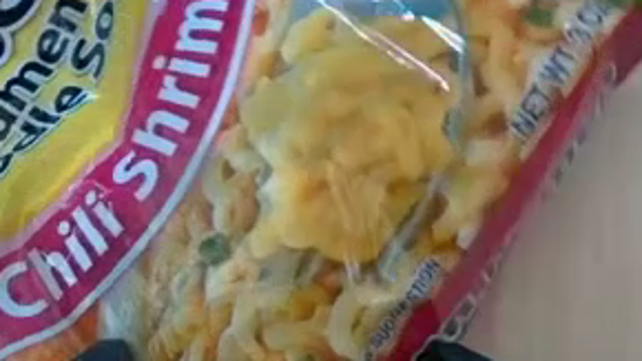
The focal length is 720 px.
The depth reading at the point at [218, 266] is 10.5 cm.
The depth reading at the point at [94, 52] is 11.9 cm.
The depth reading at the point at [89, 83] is 11.7 cm.
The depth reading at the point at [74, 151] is 11.3 cm.
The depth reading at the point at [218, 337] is 10.3 cm.
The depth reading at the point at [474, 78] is 11.1 cm.
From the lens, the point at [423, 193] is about 10.7 cm away.
